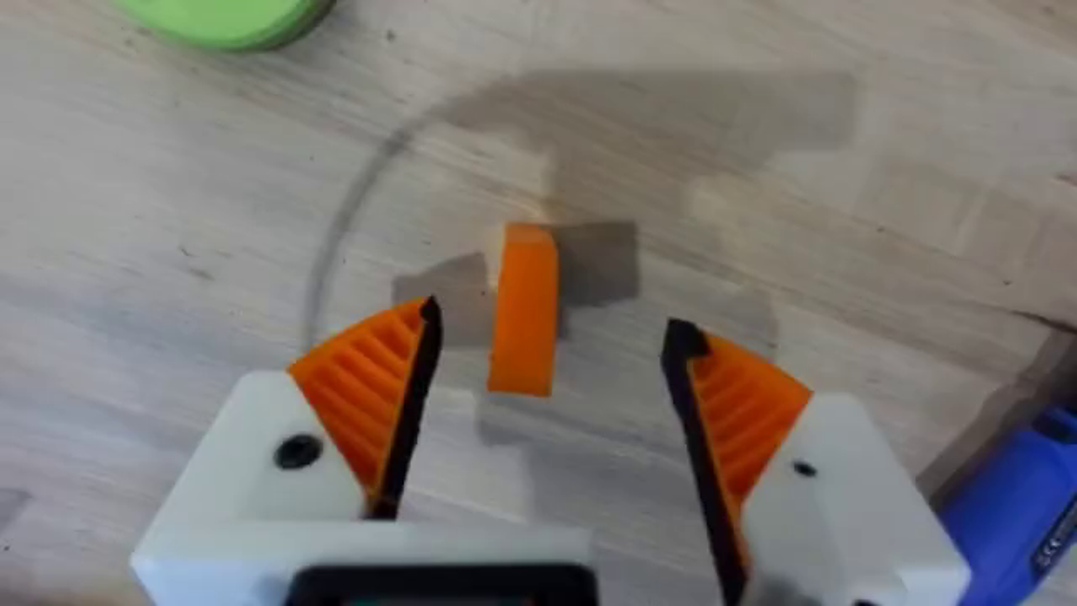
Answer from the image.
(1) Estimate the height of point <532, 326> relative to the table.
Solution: 0.076 metres
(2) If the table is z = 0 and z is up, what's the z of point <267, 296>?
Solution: 0.000 metres
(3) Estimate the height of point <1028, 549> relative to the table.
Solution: 0.042 metres
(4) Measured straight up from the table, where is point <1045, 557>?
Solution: 0.042 metres
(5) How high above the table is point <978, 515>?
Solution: 0.029 metres
